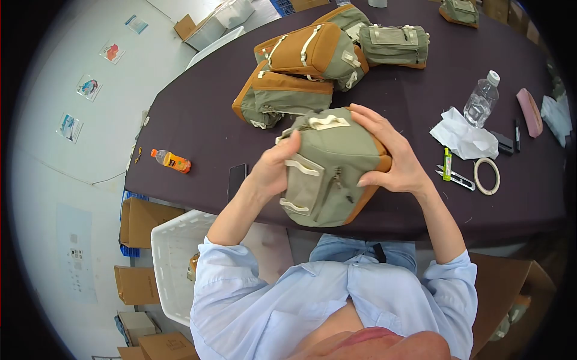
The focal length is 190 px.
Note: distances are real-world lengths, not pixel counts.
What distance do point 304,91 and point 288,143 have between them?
0.240 metres

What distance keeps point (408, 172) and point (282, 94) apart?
13.17 inches

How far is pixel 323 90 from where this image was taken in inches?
15.98

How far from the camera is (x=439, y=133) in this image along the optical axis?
1.157 feet

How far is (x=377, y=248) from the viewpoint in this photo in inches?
19.32

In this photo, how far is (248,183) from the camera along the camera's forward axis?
0.290 meters

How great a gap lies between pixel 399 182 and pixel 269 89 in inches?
14.03

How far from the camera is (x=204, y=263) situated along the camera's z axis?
283 mm

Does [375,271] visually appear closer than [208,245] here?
Yes

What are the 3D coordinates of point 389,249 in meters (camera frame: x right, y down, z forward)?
(0.291, 0.222, 0.494)

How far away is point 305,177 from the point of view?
0.274 meters

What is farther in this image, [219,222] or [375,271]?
[219,222]

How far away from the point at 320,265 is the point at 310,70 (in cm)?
37.4

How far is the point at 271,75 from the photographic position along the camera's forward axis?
40.0 centimetres

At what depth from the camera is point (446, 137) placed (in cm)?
34.2

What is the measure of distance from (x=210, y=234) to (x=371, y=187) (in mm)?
322

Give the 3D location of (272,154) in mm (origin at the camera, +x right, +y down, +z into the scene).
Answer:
(-31, -32, 243)

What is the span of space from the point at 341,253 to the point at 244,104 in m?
0.544

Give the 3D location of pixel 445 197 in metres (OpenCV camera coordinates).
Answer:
(0.342, 0.043, 0.318)

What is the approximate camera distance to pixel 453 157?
32.1 centimetres
